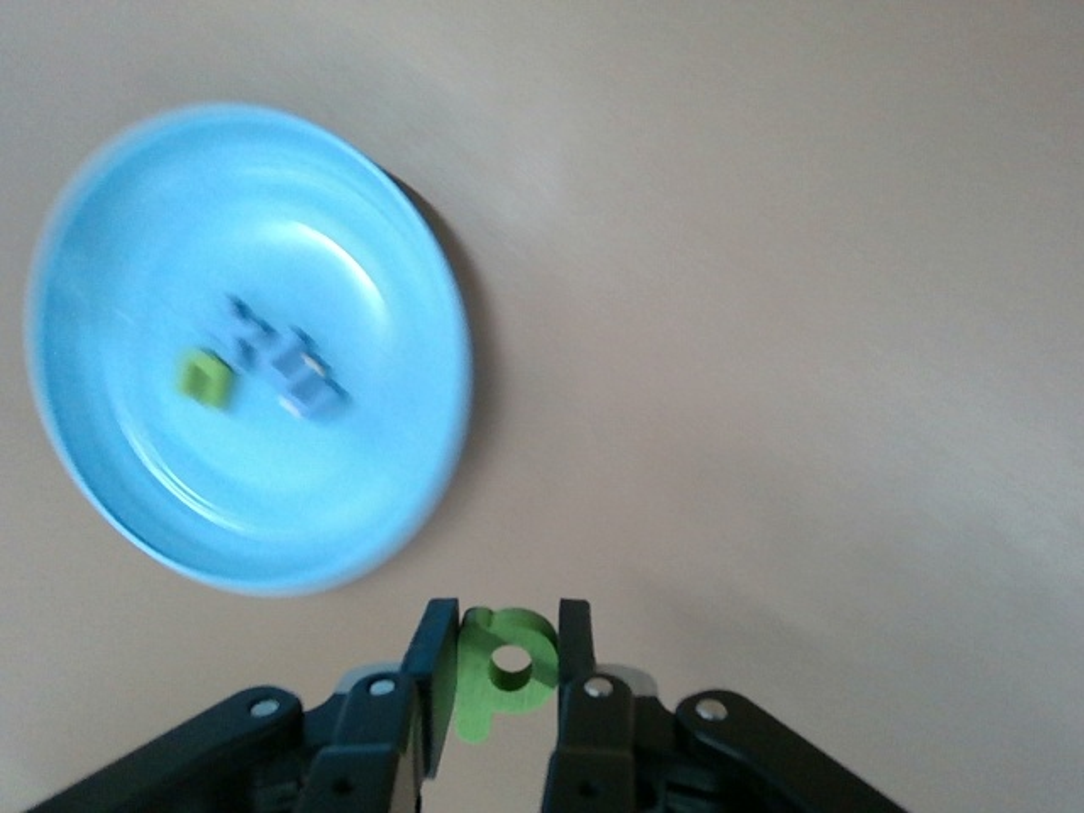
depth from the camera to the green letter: 29 centimetres
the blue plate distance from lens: 28 centimetres
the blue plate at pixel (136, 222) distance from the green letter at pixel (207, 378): 7 centimetres
